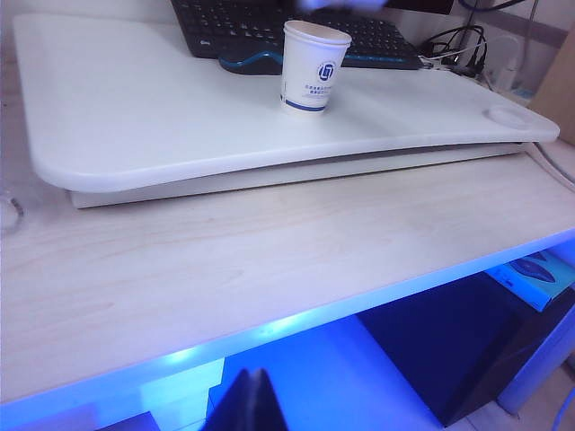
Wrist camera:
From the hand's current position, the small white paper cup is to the right.
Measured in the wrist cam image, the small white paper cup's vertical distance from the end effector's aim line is 26 millimetres up.
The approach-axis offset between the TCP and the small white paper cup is 393 millimetres.
